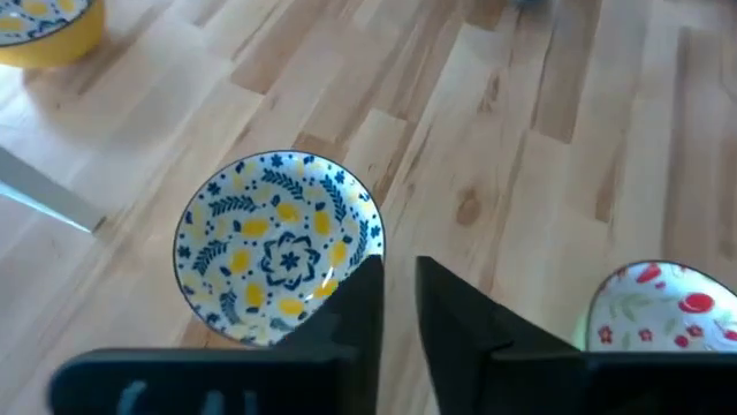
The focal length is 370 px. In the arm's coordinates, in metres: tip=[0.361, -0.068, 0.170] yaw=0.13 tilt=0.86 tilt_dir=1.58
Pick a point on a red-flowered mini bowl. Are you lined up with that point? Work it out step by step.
Red-flowered mini bowl: pixel (663, 310)
Where the gripper would land if it went straight down: (354, 353)
Error right in the picture ≈ 0.210 m
Error up in the picture ≈ 0.025 m
Picture right, in the arm's axes = (cos(yaw), sin(yaw)) = (cos(0.13), sin(0.13)) = (0.992, 0.130)
Picture up, in the arm's axes = (-sin(yaw), cos(yaw)) = (-0.130, 0.992)
Move = error right × picture right + error up × picture up = 0.210 × (0.992, 0.130) + 0.025 × (-0.130, 0.992) = (0.205, 0.052) m
Goal = tip + move = (0.361, -0.068) + (0.205, 0.052) = (0.566, -0.016) m
Length of the move = √(0.205² + 0.052²) = 0.211 m
Lined up (within 0.02 m)? 0.211 ≥ 0.02, so no
